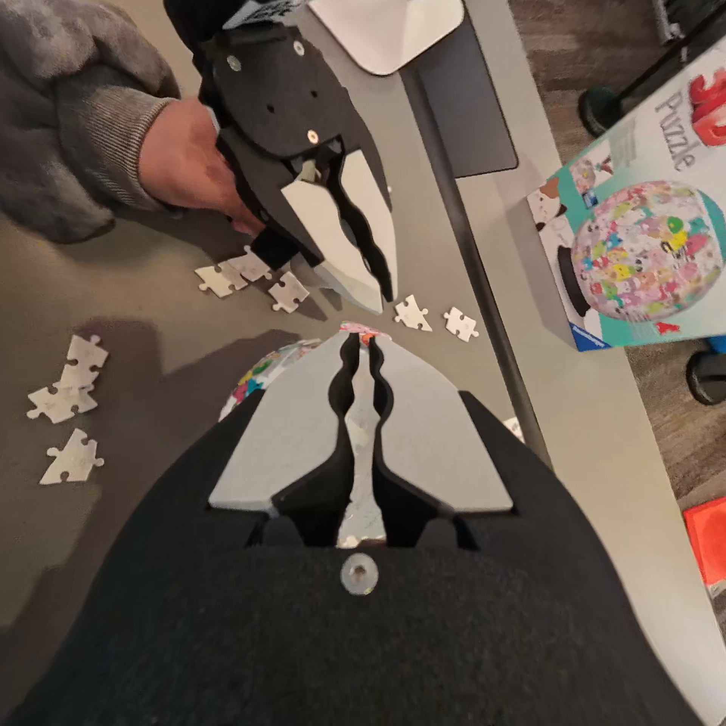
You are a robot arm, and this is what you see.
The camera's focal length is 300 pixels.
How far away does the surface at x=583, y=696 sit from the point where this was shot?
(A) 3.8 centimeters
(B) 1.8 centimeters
(A) 3.8 centimeters
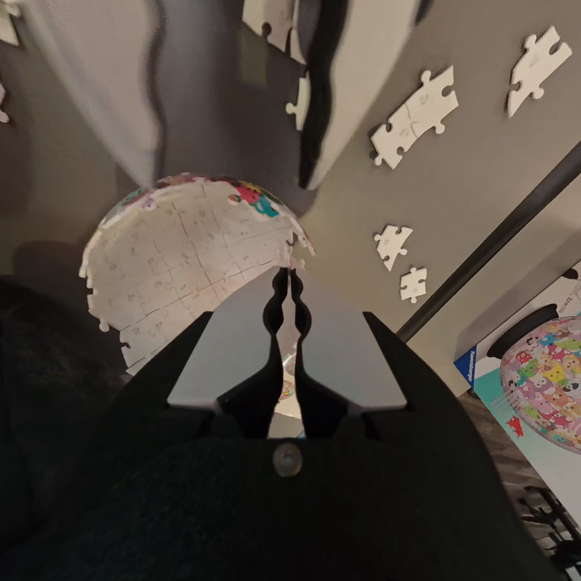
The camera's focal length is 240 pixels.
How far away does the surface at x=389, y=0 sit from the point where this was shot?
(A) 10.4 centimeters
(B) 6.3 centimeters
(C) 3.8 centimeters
(B) 6.3 centimeters
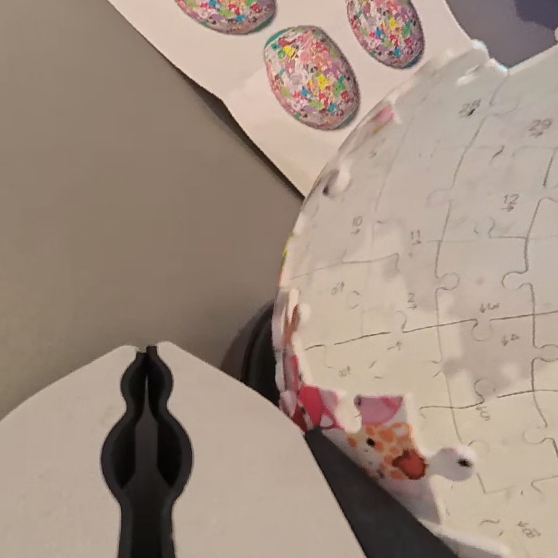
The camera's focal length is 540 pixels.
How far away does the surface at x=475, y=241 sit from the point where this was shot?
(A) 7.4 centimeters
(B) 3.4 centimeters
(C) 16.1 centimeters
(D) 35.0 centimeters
(C) 16.1 centimeters
